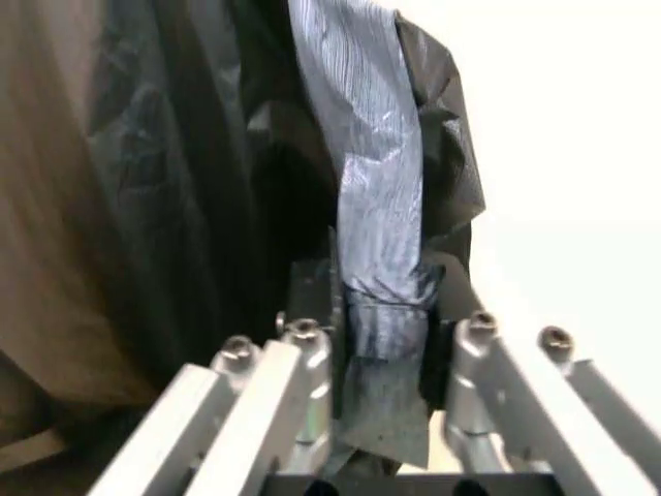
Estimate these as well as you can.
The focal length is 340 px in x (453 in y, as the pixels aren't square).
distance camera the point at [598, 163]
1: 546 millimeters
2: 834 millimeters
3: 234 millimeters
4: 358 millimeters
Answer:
3
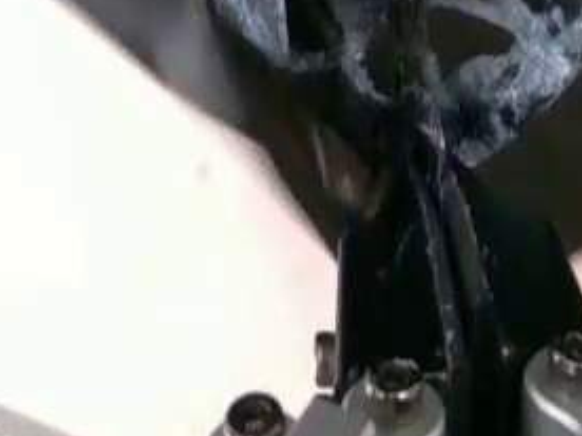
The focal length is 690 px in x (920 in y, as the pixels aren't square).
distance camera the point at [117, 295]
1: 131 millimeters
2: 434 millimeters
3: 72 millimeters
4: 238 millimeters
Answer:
2
